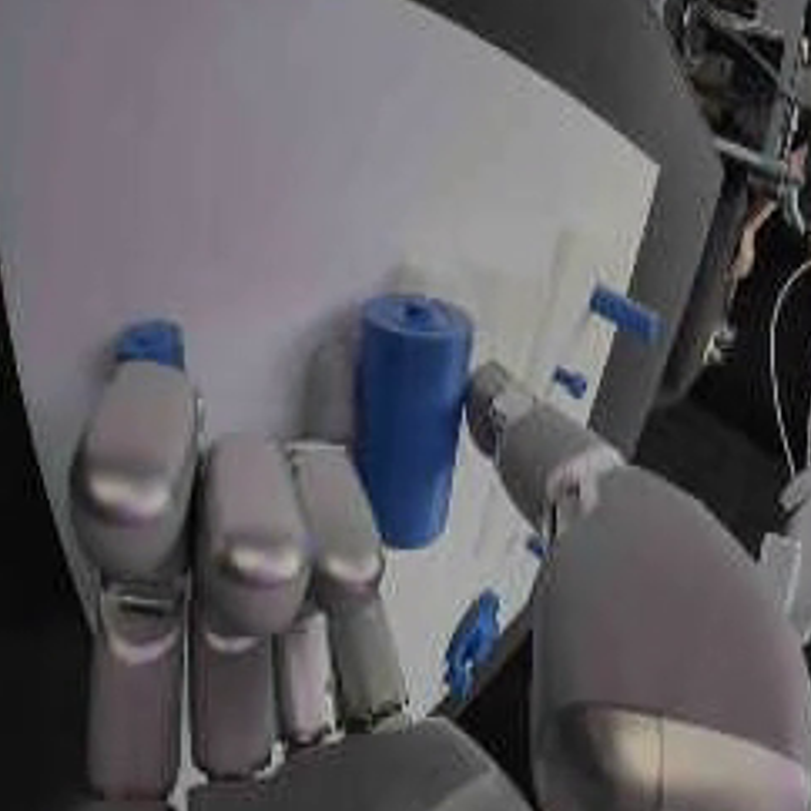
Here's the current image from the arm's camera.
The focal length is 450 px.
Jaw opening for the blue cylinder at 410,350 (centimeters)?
3.1 centimeters
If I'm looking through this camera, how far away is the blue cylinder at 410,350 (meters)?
0.127 meters
